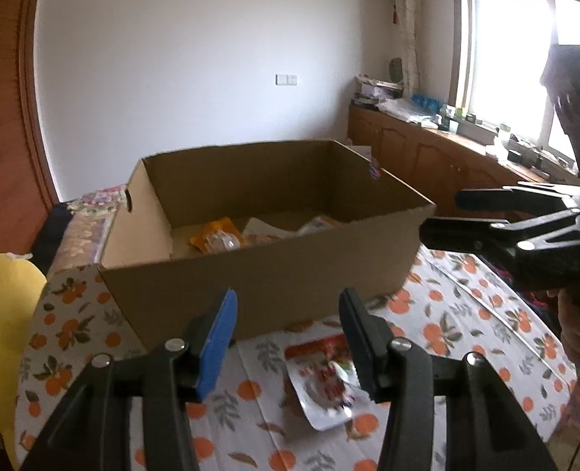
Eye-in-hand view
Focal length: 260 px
Which lies at a shorter distance from the camera: the box at pixel <265, 285> or the cluttered brown wooden cabinet at pixel <431, 153>?
That would be the box.
What's the camera-distance offset of the white wall at pixel <206, 52> beyond the surface at <202, 392>?
I'd say 135.8 centimeters.
Is the printed cotton-like cloth at pixel <247, 435> less than 30 centimeters from the camera?
Yes
